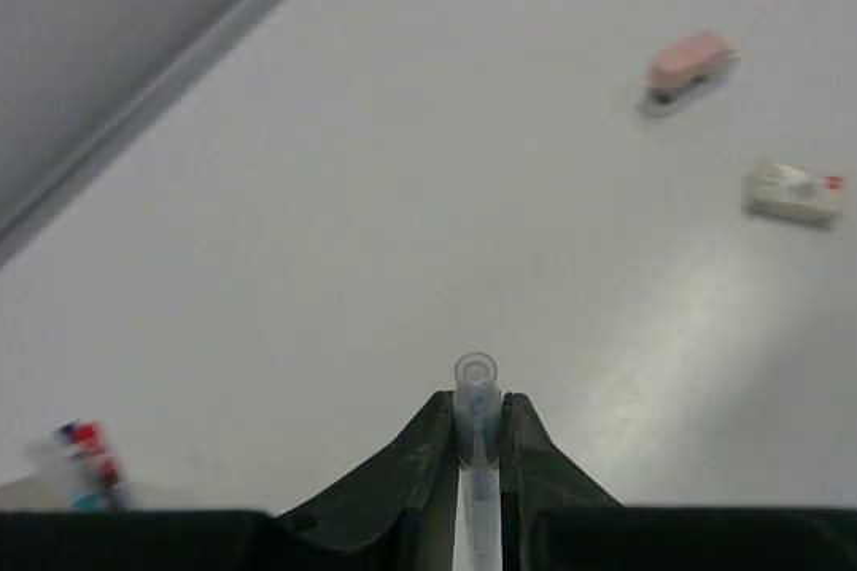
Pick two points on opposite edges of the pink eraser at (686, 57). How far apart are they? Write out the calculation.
Actual size ≈ 2.5 cm
Endpoints: (680, 41), (695, 78)
Size in pixels = sqrt((695 - 680)^2 + (78 - 41)^2) = 40 px
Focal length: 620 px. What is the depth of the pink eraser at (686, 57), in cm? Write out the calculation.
Distance = focal length * actual size / size in pixels = 620 * 2.5 / 40 = 38.8 cm
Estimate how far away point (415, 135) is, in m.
0.439
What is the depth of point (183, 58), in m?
0.494
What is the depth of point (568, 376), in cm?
37.6
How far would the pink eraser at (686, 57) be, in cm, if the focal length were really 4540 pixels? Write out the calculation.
Distance = focal length * actual size / size in pixels = 4540 * 2.5 / 40 = 283.8 cm
